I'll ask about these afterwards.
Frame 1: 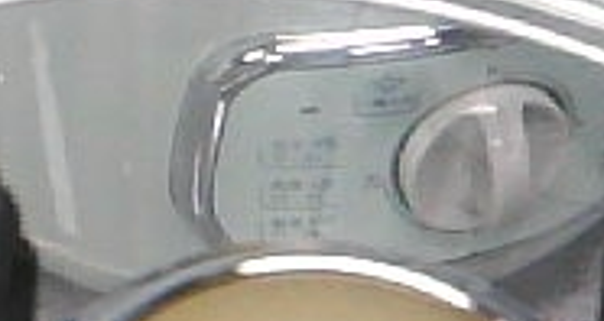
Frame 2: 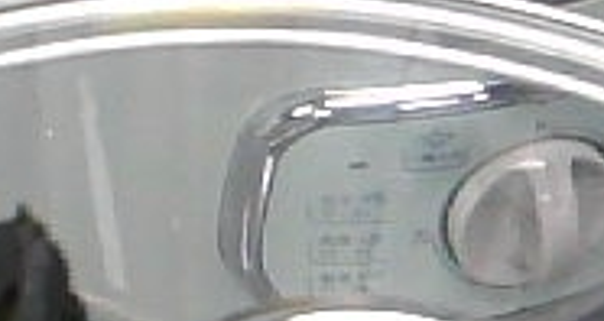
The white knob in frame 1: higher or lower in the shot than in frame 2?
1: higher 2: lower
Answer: 1
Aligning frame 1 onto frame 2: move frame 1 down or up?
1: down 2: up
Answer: 1
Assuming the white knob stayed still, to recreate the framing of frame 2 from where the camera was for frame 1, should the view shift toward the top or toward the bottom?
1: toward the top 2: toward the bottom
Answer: 1
